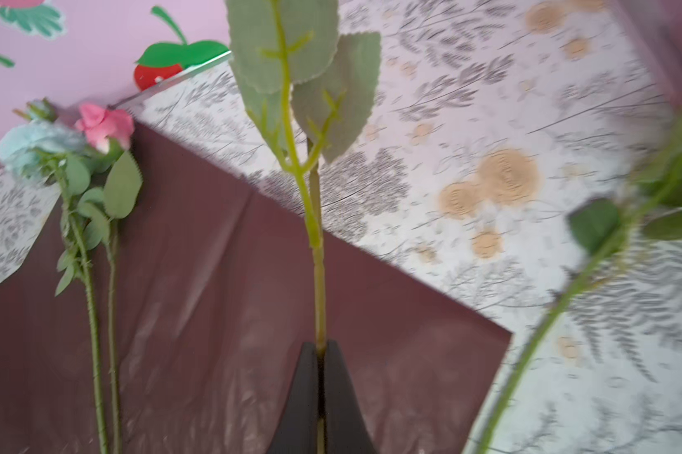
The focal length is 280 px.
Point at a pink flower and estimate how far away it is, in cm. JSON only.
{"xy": [102, 123], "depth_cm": 31.9}
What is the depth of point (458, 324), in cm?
21.6
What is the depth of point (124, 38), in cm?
32.7
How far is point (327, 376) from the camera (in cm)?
7.6
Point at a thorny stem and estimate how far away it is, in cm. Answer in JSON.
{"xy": [617, 238], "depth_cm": 19.7}
